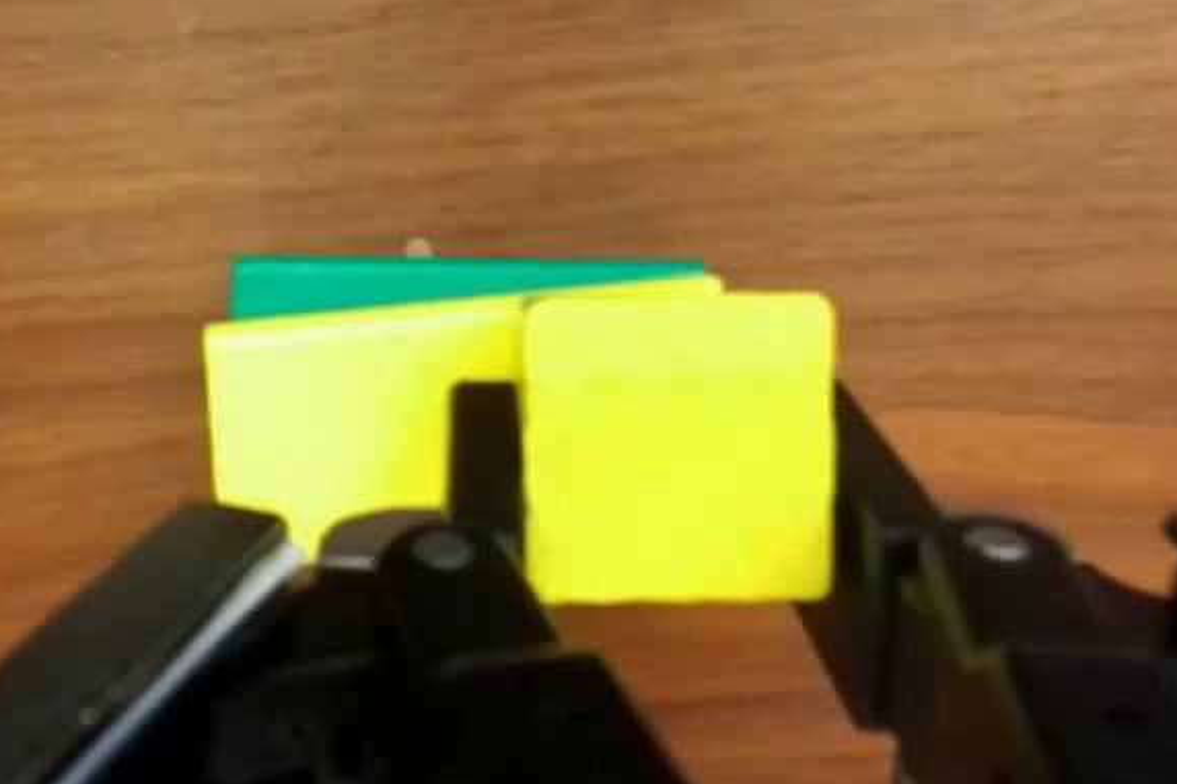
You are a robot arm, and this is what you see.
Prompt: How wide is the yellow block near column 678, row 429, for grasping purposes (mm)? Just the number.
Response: 30

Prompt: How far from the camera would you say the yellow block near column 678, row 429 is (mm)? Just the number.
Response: 148

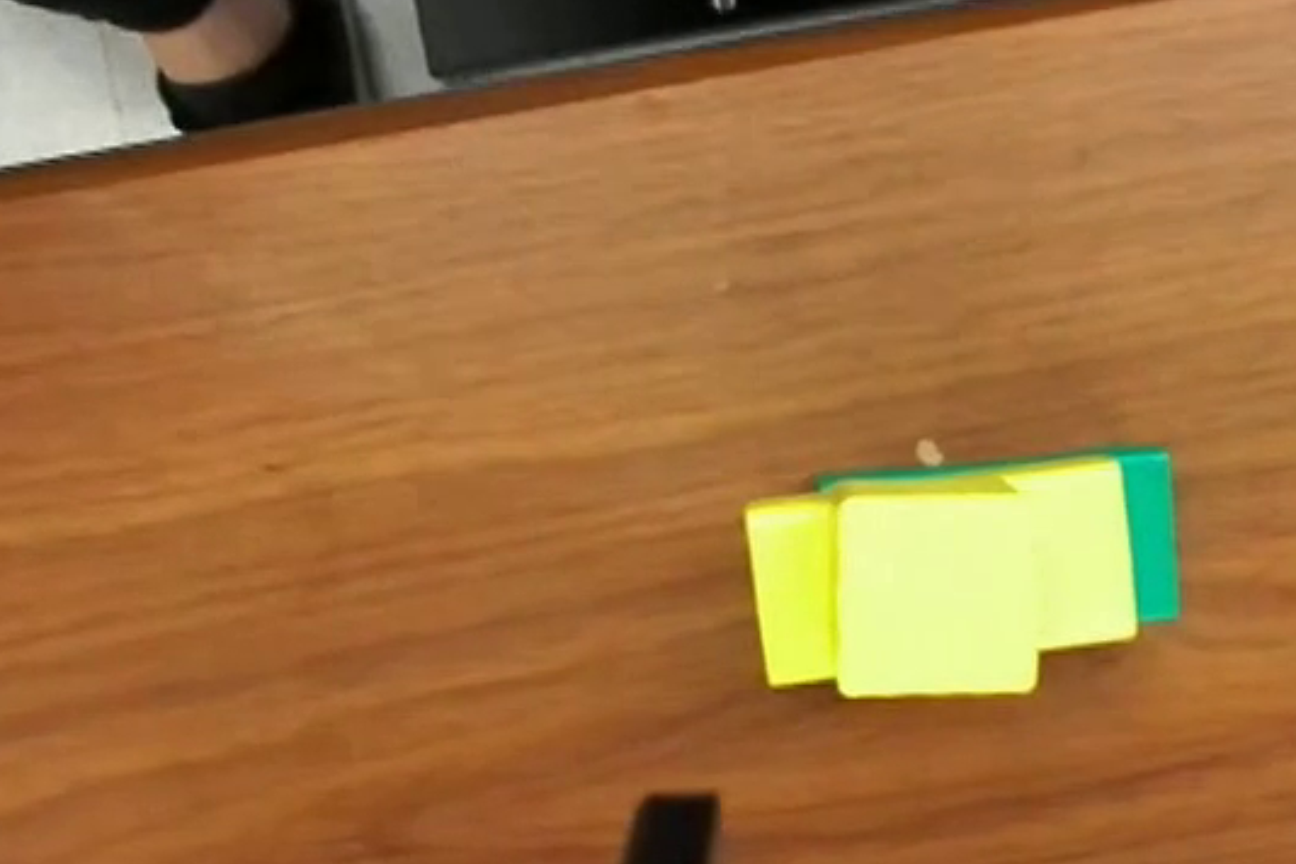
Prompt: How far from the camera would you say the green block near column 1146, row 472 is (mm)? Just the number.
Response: 305

